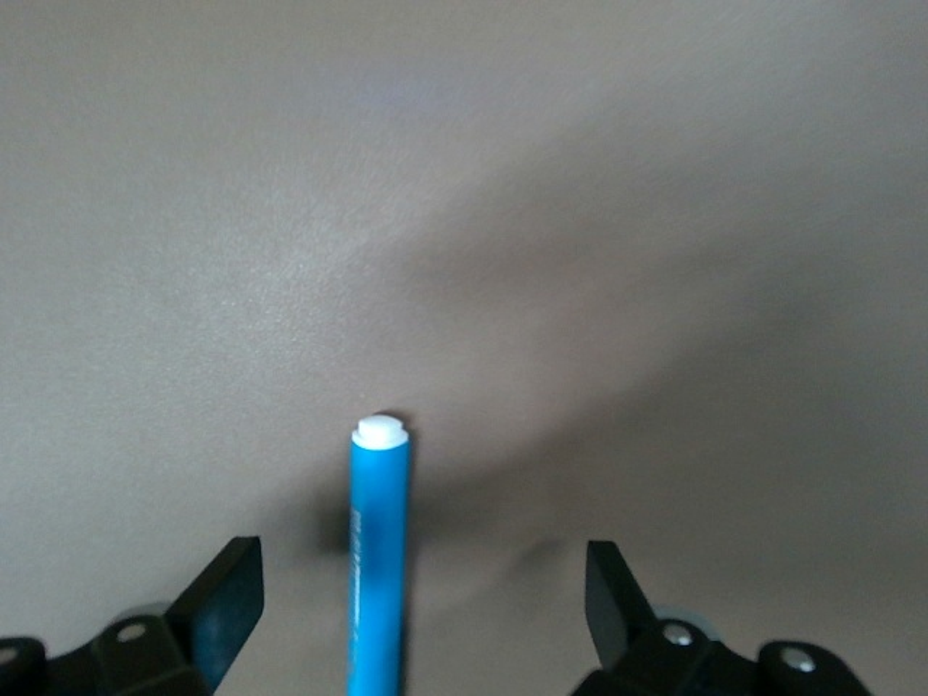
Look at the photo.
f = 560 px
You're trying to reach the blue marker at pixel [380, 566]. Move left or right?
From what I can see, left.
